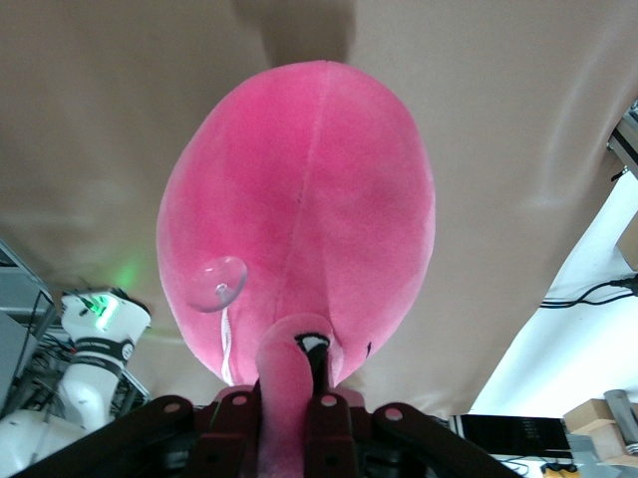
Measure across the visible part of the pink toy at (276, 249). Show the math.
True span ≈ 12.6 cm
Endpoints: (169, 180), (396, 327)
Span in the image = sqrt((396 - 169)^2 + (327 - 180)^2) = 270 px
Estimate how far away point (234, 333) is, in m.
0.14
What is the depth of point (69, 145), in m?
0.63
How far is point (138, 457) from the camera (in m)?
0.10
